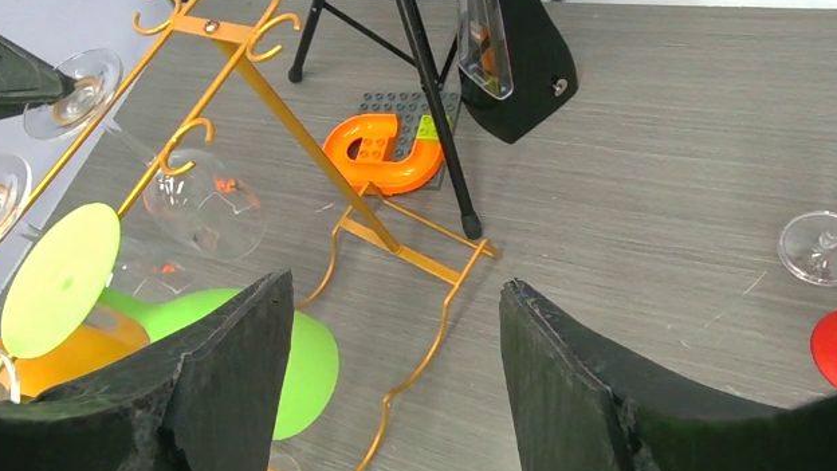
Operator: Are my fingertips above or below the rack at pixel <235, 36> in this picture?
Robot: In the picture, the fingertips are below the rack at pixel <235, 36>.
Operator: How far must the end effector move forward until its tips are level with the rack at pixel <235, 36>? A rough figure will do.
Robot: Along the tool axis, the rack at pixel <235, 36> sits beyond the tool tip by 0.20 m.
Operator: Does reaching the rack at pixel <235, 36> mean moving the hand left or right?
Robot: With the gripper as reference, the rack at pixel <235, 36> sits to the left.
